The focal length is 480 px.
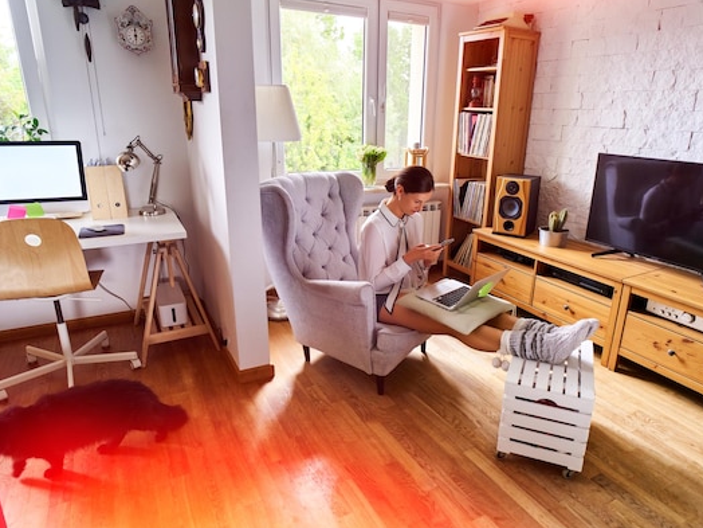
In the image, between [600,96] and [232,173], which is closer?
[232,173]

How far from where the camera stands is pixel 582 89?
2782 millimetres

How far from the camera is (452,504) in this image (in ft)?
5.15

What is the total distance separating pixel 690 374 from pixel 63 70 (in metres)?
3.34

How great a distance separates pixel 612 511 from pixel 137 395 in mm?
1936

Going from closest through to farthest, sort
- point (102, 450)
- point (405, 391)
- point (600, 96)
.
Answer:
point (102, 450)
point (405, 391)
point (600, 96)

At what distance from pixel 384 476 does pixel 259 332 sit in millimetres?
886

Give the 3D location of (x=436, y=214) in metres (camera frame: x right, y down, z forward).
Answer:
(0.67, -0.39, 3.70)

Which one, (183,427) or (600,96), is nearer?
(183,427)

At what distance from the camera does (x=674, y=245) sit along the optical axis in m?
2.27

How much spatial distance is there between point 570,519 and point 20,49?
10.4 ft

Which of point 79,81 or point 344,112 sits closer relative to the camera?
point 79,81

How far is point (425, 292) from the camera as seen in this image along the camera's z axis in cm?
205

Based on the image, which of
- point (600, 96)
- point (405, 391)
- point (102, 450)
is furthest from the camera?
point (600, 96)

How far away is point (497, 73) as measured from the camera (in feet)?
9.74

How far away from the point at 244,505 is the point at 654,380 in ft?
6.45

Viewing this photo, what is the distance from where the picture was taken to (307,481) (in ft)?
5.51

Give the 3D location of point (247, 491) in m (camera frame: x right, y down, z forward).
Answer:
(-0.35, 0.77, 1.65)

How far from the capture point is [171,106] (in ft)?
9.07

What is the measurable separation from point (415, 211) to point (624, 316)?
118 centimetres

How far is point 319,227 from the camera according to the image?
2.32m

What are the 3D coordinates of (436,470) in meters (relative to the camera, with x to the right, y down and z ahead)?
(0.31, 0.75, 1.72)

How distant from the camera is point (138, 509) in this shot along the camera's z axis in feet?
5.17
